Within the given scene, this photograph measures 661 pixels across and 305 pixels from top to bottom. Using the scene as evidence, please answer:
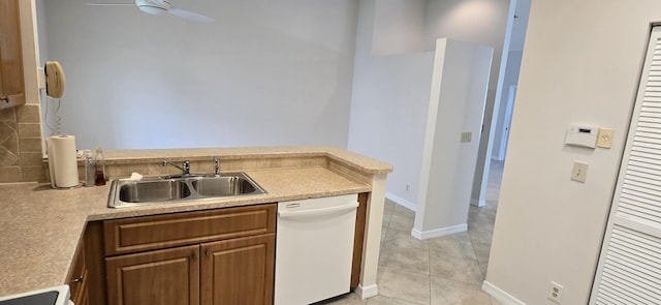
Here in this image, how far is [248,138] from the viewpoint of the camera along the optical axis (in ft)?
16.9

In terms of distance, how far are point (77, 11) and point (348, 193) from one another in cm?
395

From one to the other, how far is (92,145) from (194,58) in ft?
5.56

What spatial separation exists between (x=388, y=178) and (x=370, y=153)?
21.4 inches

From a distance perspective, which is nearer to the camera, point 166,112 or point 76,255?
point 76,255

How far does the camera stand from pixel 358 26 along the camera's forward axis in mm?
5520

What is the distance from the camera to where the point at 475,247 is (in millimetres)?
3436

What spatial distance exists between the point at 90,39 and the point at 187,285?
12.0 feet

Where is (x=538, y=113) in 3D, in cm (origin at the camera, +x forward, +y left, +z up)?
(217, -133, 25)

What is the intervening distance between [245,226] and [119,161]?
905 mm

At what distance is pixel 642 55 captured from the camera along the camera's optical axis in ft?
5.61

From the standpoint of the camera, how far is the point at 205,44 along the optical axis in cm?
458

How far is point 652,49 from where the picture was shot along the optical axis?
65.9 inches

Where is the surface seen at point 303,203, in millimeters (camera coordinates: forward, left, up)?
(2004, 162, -300)

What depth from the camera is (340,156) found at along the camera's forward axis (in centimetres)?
250

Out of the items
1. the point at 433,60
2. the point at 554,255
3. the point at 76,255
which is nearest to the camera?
the point at 76,255

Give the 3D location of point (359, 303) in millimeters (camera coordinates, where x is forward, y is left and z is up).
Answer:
(2369, -206, -1057)

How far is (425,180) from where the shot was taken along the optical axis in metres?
3.48

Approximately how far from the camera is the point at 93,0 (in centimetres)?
395

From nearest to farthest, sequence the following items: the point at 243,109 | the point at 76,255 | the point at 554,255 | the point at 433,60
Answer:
the point at 76,255, the point at 554,255, the point at 433,60, the point at 243,109

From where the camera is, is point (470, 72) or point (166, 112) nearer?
point (470, 72)

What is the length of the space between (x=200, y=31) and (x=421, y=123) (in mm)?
3153

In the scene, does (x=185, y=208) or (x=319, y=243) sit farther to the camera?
(x=319, y=243)
